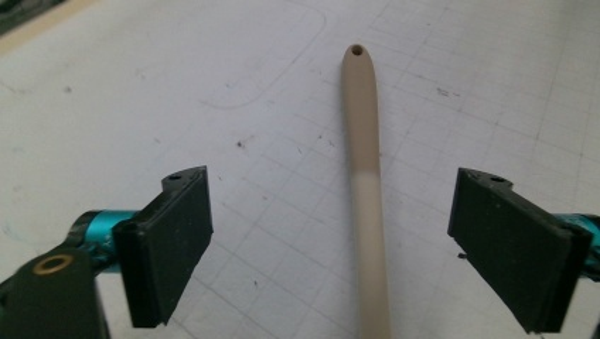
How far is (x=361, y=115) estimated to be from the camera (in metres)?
0.20

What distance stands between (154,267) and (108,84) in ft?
0.75

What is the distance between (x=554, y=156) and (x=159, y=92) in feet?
0.88

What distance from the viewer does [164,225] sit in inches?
2.84

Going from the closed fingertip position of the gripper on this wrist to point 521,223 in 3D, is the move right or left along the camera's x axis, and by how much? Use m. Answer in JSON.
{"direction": "right", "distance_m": 0.042}

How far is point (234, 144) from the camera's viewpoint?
200 millimetres

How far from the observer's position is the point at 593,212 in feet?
0.54

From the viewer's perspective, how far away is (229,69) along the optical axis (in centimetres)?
24.1

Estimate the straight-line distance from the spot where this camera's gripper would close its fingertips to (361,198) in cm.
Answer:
6.3

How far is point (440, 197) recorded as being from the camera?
17.3 centimetres

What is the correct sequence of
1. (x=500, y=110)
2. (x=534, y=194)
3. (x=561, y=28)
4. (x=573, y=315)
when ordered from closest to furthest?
(x=573, y=315) < (x=534, y=194) < (x=500, y=110) < (x=561, y=28)

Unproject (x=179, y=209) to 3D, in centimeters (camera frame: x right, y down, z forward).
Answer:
(-3.1, 1.0, 7.9)

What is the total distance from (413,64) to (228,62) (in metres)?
0.14

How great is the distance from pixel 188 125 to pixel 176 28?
121 millimetres

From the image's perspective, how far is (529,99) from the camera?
0.687ft

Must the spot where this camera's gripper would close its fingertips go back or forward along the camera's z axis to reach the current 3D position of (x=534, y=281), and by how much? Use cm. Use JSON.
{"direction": "back", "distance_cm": 4.7}

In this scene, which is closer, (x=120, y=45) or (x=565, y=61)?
(x=565, y=61)

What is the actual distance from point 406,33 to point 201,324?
0.26 m

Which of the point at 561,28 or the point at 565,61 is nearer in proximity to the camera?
the point at 565,61

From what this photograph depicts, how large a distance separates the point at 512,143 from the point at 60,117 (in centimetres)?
31.1

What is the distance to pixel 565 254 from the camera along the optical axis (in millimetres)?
61

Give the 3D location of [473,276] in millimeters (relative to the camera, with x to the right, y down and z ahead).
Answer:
(85, 52, 149)

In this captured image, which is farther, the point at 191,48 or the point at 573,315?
the point at 191,48

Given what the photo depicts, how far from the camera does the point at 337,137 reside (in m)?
0.20

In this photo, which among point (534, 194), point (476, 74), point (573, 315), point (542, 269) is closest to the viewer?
point (542, 269)

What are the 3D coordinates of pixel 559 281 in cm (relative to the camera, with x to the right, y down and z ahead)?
(5.3, 2.3, 6.2)

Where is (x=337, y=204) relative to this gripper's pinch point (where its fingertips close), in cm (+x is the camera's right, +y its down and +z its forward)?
(1.2, 1.2, 6.0)
